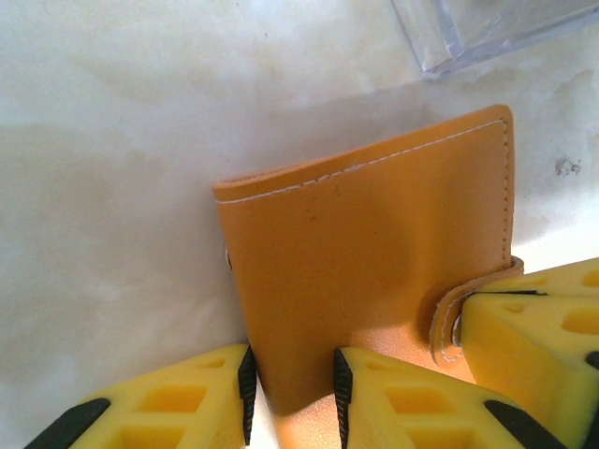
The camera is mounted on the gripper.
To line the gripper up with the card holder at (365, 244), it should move 1.5 cm right and 3.3 cm up.
